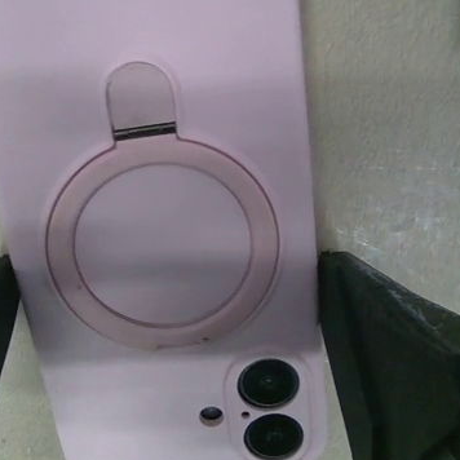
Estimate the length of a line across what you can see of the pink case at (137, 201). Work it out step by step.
True span ≈ 7.7 cm
Opposite edges: (0, 215), (312, 184)
Span in pixels = √((312 − 0)² + (215 − 184)²) = 314 px
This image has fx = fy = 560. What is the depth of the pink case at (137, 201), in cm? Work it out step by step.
Depth = focal length × true span ÷ span in pixels = 560 × 7.7 ÷ 314 = 13.7 cm
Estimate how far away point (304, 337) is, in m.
0.149
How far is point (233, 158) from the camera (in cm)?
13.4
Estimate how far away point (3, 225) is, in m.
0.138
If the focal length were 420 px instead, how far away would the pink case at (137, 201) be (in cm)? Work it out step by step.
Depth = focal length × true span ÷ span in pixels = 420 × 7.7 ÷ 314 = 10.3 cm
